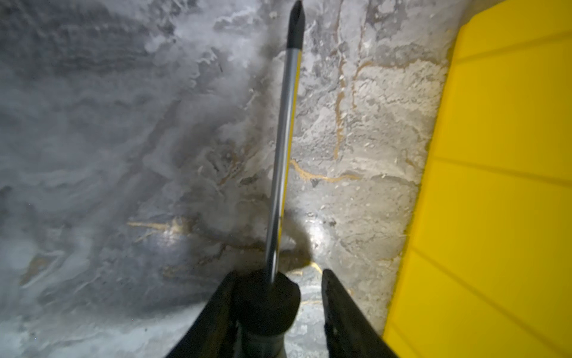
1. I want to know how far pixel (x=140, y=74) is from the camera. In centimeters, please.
Roughly 6.9 centimeters.
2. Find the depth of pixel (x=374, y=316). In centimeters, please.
I'd estimate 11.5 centimeters.
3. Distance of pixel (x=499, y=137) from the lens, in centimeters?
Around 7.2 centimeters.
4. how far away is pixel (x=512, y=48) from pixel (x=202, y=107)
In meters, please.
Roughly 0.113 meters.
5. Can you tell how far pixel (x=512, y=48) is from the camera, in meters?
I'd estimate 0.070 meters.
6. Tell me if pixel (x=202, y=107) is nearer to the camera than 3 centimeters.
no
